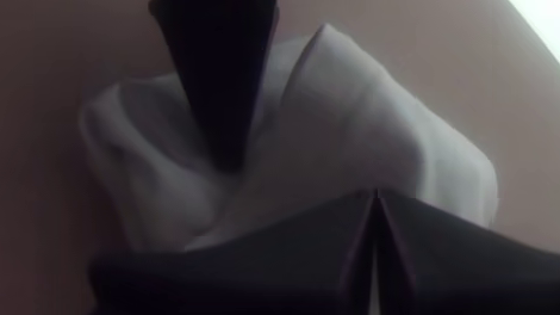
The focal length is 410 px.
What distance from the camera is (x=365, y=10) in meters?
0.302

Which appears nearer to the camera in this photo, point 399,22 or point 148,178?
point 148,178

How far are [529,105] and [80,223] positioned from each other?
34.5 centimetres

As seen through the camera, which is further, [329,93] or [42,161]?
[42,161]

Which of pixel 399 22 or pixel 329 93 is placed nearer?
pixel 329 93

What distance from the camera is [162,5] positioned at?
0.153m

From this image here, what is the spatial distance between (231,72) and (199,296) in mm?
133

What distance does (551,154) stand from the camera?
0.286 m

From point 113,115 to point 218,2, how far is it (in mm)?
78

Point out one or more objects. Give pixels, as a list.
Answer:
- t-shirt (354,125)

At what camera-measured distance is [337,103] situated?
0.487 feet

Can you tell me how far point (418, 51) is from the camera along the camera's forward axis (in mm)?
296

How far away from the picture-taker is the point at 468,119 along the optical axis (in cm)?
27.9

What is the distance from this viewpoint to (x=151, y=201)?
7.00 inches

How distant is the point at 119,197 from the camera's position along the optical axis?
0.186 m

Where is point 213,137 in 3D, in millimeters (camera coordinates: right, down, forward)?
(-29, -8, 179)

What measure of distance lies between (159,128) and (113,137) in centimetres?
2.3

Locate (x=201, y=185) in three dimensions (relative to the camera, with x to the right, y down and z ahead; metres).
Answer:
(-0.035, 0.013, 0.183)
